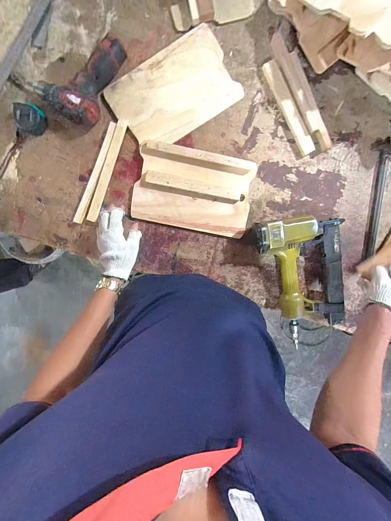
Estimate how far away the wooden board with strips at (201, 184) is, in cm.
58.4
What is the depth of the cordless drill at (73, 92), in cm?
51.7
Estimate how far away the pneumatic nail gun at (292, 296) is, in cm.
59.8
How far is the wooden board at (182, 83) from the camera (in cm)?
56.2
